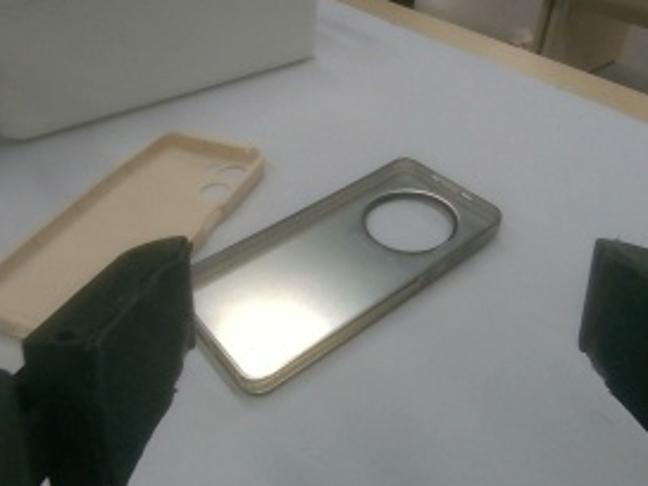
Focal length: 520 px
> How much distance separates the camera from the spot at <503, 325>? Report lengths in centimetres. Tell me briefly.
Its depth is about 23.8 centimeters.
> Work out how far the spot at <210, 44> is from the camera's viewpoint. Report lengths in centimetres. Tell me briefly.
The depth is 39.3 centimeters.
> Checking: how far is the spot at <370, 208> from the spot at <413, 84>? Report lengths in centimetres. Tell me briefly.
17.0 centimeters
